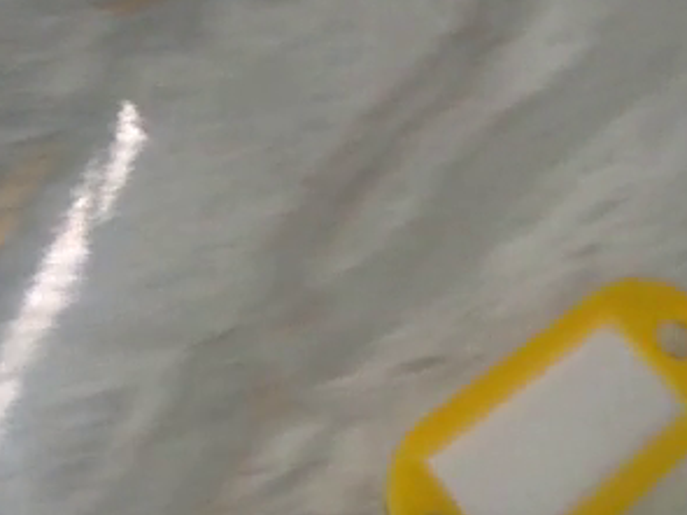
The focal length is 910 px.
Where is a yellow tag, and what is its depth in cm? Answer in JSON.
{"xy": [541, 453], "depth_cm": 11.2}
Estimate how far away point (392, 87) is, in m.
0.120
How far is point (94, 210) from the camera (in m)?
0.115
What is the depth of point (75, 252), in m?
0.114
